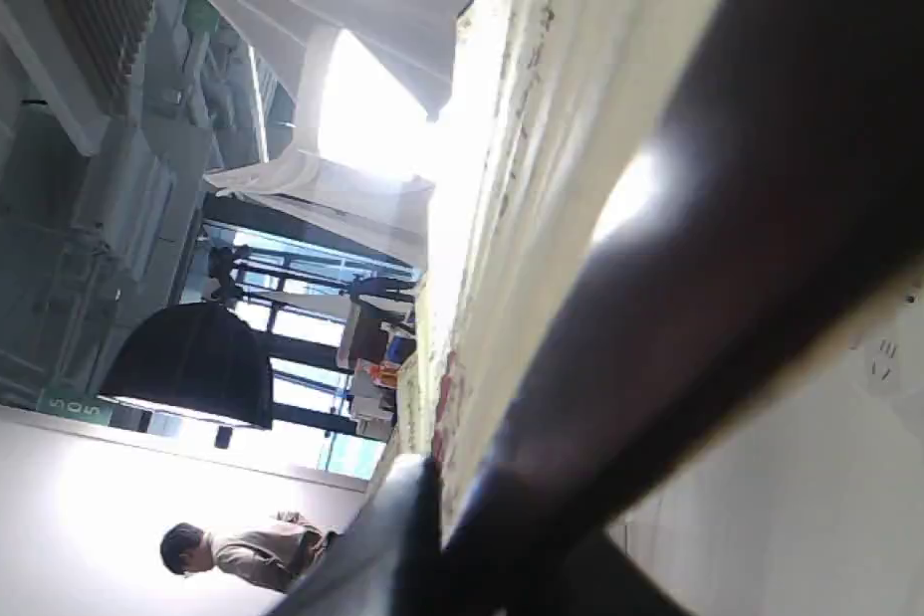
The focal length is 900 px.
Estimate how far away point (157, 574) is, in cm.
372.7
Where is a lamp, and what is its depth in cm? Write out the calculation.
Pixel: (189, 371)
Endpoints: (122, 345), (272, 374)
Apparent span = sqrt((272 - 122)**2 + (374 - 345)**2) = 153 px
True span ~ 63.0 cm
Depth = focal length * true span / apparent span = 900 * 63.0 / 153 = 370.6 cm
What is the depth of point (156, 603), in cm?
367.8
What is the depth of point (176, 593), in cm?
370.4
